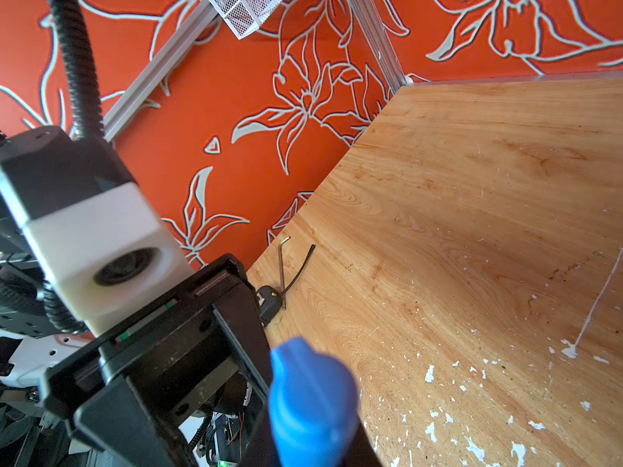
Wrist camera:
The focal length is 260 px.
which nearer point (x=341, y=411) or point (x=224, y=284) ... point (x=341, y=411)
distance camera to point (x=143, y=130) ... 53.5 cm
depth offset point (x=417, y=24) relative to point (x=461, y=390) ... 27.7 cm
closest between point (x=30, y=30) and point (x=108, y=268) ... point (x=108, y=268)
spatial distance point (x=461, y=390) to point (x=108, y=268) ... 36.5 cm
